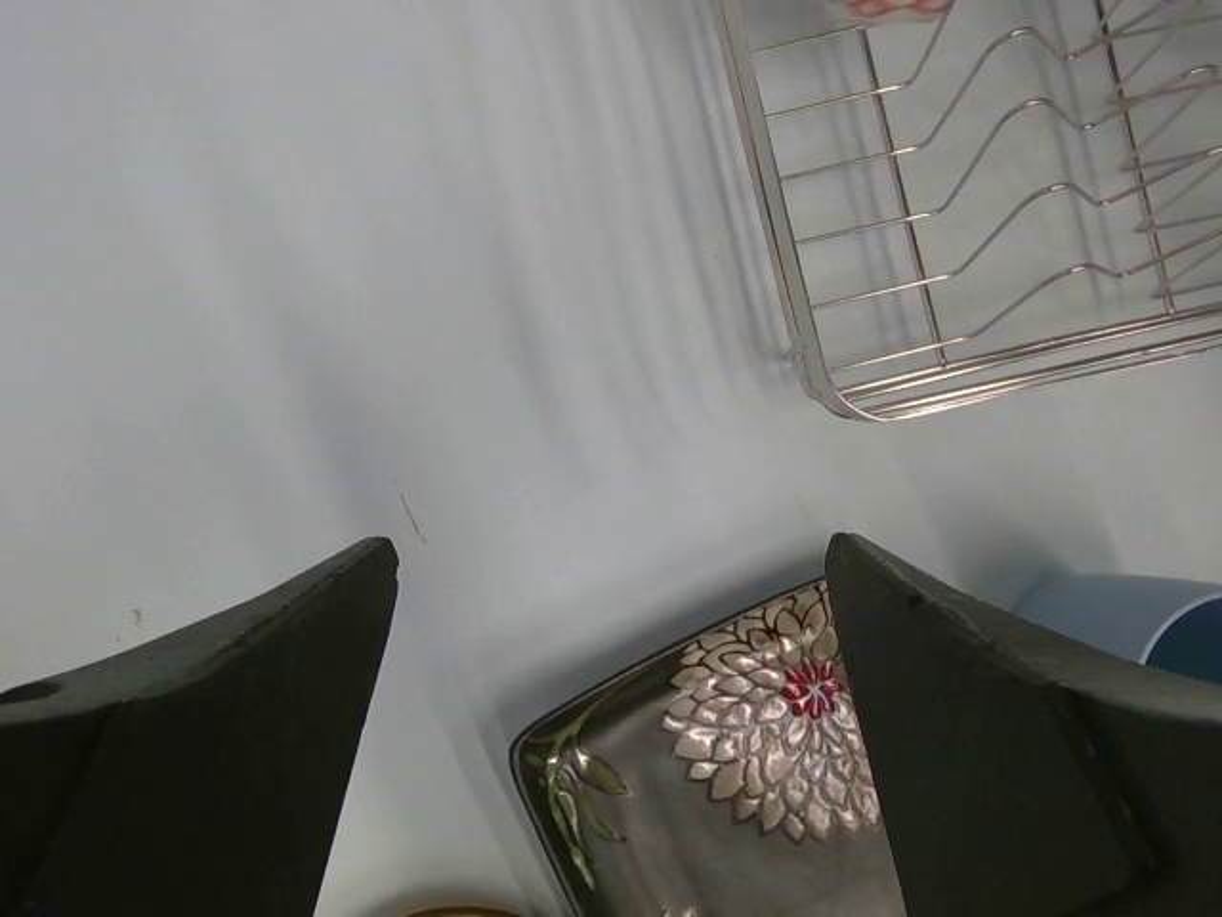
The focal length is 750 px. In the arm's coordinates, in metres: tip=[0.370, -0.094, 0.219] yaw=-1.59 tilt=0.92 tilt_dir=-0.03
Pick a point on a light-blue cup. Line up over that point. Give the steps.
Light-blue cup: pixel (1156, 621)
Spot straight below the gripper: (611, 520)
Error right in the image ≈ 0.194 m
Error up in the image ≈ -0.034 m
Image right, in the arm's axes = (cos(yaw), sin(yaw)) = (cos(-1.59), sin(-1.59)) = (-0.019, -1.000)
Image up, in the arm's axes = (-sin(yaw), cos(yaw)) = (1.000, -0.019)
Move = error right · image right + error up · image up = 0.194 · (-0.019, -1.000) + (-0.034) · (1.000, -0.019) = (-0.038, -0.193) m
Goal = tip + move = (0.370, -0.094) + (-0.038, -0.193) = (0.332, -0.287) m
Distance to move = √((-0.038)² + (-0.193)²) = 0.197 m
Already lined up (within 0.02 m)? 0.197 ≥ 0.02, so no
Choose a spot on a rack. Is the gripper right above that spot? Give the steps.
Rack: pixel (986, 180)
Spot straight below the gripper: (611, 520)
Error right in the image ≈ 0.183 m
Error up in the image ≈ 0.164 m
Image right, in the arm's axes = (cos(yaw), sin(yaw)) = (cos(-1.59), sin(-1.59)) = (-0.019, -1.000)
Image up, in the arm's axes = (-sin(yaw), cos(yaw)) = (1.000, -0.019)
Move = error right · image right + error up · image up = 0.183 · (-0.019, -1.000) + 0.164 · (1.000, -0.019) = (0.161, -0.186) m
Goal = tip + move = (0.370, -0.094) + (0.161, -0.186) = (0.531, -0.280) m
Distance to move = √(0.161² + (-0.186)²) = 0.246 m
Lined up (within 0.02 m)? 0.246 ≥ 0.02, so no
